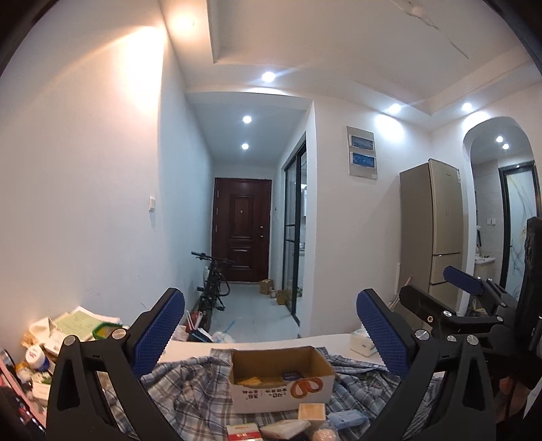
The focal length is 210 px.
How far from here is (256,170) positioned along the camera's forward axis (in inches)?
168.78

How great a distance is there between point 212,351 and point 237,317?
2081 millimetres

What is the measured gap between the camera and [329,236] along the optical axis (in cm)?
169.5

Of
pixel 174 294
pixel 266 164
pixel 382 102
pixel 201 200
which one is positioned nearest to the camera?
pixel 174 294

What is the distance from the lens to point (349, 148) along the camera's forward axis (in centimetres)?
173.1

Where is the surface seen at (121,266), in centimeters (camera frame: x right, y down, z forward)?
(-79.6, 19.7, 88.9)

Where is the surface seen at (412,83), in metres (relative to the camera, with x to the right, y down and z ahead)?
(1.385, -1.419, 1.294)

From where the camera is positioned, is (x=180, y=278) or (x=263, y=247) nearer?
(x=180, y=278)

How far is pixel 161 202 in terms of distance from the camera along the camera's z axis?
4.774 feet

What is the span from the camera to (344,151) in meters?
1.729

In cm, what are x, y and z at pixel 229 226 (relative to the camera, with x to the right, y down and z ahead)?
(-84.7, -6.3, 421.6)

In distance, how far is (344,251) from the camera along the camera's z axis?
1712mm

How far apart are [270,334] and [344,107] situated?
98.76 inches

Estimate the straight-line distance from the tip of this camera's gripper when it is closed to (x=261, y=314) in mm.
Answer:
2740

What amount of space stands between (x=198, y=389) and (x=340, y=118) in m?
2.157

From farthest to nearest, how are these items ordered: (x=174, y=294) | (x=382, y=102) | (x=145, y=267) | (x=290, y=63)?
(x=382, y=102), (x=290, y=63), (x=145, y=267), (x=174, y=294)

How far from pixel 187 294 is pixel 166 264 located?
2.623ft

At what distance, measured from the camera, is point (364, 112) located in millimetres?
1777

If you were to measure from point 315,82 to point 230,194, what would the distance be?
119.25 inches

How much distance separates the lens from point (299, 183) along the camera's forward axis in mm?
2706

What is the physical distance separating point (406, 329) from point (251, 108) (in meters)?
2.385

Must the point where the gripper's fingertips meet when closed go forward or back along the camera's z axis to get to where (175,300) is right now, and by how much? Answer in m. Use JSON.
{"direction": "back", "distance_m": 0.034}

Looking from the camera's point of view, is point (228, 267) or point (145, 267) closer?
point (145, 267)

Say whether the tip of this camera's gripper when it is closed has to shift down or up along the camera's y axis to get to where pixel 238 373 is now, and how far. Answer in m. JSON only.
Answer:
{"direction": "down", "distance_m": 0.323}

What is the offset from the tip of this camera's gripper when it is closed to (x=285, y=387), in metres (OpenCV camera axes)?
(0.027, 0.270, 0.184)

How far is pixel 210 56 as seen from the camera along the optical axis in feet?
3.861

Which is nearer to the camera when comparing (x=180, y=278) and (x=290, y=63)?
(x=290, y=63)
